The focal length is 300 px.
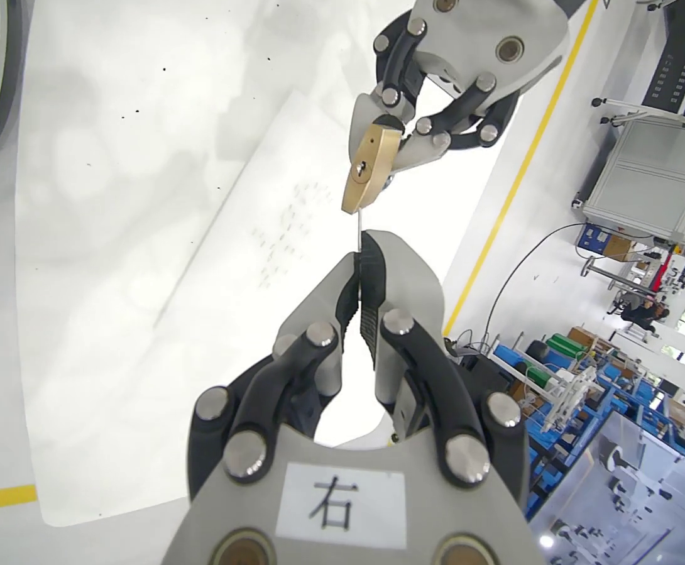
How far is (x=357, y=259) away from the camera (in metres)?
0.116

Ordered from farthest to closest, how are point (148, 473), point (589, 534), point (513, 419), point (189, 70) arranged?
point (589, 534), point (148, 473), point (189, 70), point (513, 419)

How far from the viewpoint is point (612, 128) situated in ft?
8.144

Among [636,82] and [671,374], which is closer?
[636,82]

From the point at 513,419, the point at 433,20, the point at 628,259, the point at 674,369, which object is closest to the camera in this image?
the point at 513,419

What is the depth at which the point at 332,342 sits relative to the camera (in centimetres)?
8.4

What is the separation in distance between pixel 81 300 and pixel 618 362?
7728mm

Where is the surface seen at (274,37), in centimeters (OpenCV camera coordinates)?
(-6.2, -22.5, 24.8)

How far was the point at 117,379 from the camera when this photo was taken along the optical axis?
33.5cm

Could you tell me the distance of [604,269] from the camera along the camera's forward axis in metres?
4.353

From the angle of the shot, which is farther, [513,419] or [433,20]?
[433,20]

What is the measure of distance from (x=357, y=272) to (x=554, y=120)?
255.4 cm

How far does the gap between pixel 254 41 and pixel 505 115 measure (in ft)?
0.775

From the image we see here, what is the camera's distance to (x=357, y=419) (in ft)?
2.169

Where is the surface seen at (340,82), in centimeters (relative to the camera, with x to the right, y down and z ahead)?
(0.0, -21.5, 30.0)

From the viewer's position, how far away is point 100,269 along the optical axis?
0.274 metres

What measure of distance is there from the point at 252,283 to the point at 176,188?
0.446 ft

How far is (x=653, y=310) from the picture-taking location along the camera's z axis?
5233 mm

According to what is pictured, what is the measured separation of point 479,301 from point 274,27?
8.410 ft

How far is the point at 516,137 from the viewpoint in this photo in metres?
1.731

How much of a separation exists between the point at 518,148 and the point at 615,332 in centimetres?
638.1

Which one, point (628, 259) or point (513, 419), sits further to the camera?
point (628, 259)

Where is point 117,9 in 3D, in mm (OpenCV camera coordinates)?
(-169, -202, 189)
